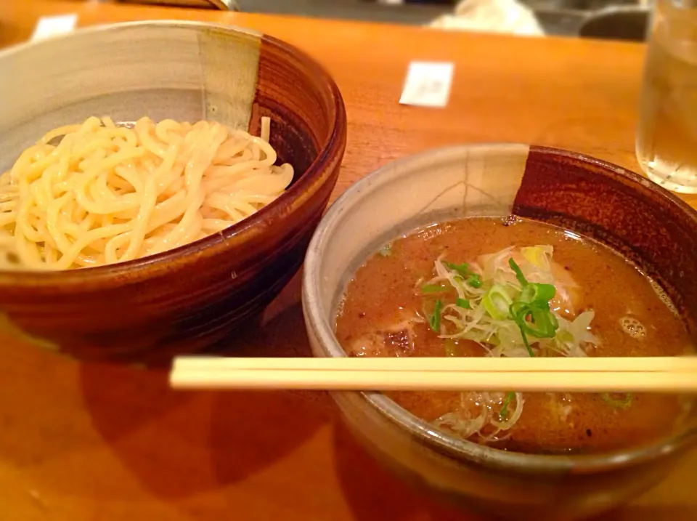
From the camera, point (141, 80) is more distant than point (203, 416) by 74 millimetres.
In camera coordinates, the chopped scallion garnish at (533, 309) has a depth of 325 millimetres.
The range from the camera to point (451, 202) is 375 millimetres.
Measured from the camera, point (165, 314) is 311 millimetres away.
